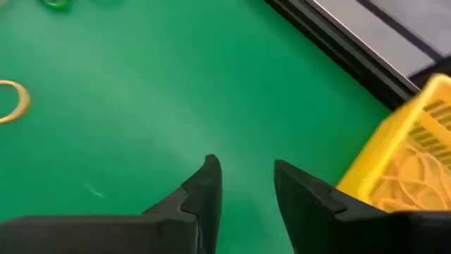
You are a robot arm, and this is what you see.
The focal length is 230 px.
Query: What do the fingertips have to move, sideways, up/down and forward/back, to reach the yellow basket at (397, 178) in cm? Answer in JSON. Count right and up and forward as positive.
Result: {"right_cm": 12.8, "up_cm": -4.8, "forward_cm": 6.4}
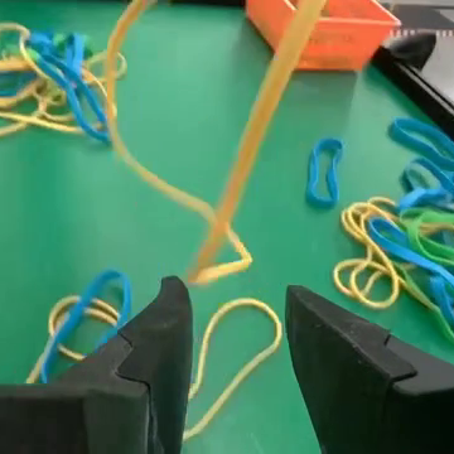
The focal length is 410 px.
Query: What do the fingertips have to move, sideways, up/down and forward/back, to reach the orange basket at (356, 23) in cm? Answer in JSON. Use signs: + is right and up and forward.
Result: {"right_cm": 13.0, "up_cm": 10.2, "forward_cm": 32.1}
